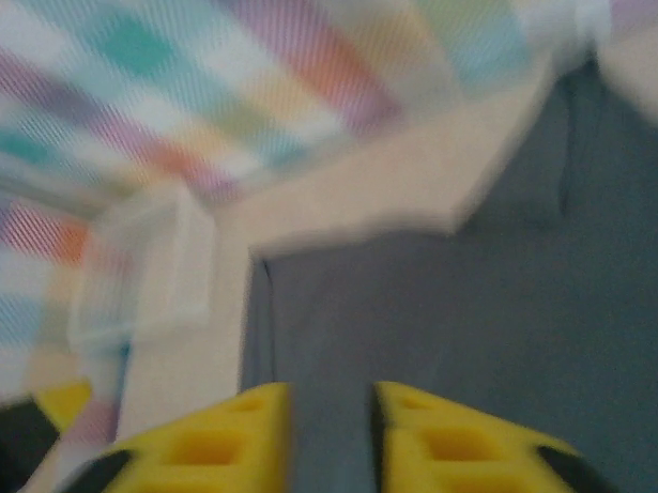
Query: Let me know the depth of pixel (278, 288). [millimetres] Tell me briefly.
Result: The range from the camera to pixel (278, 288) is 647 millimetres.
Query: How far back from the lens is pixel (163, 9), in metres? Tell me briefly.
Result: The distance between the lens and pixel (163, 9) is 0.463 metres.
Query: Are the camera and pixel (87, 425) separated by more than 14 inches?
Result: yes
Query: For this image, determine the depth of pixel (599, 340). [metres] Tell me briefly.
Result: The distance between the lens and pixel (599, 340) is 0.385 metres.
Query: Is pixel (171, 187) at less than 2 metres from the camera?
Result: yes
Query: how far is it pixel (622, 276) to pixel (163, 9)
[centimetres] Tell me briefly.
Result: A string stretched from pixel (622, 276) to pixel (163, 9) would measure 54.8 centimetres.
